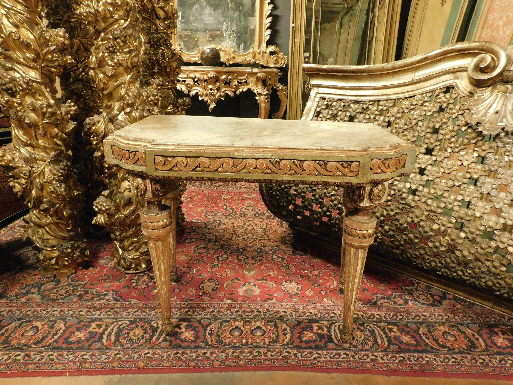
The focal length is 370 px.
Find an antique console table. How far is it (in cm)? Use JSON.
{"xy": [257, 164], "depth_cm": 141.7}
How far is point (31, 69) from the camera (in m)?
1.912
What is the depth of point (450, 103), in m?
1.948
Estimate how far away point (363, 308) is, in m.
1.992
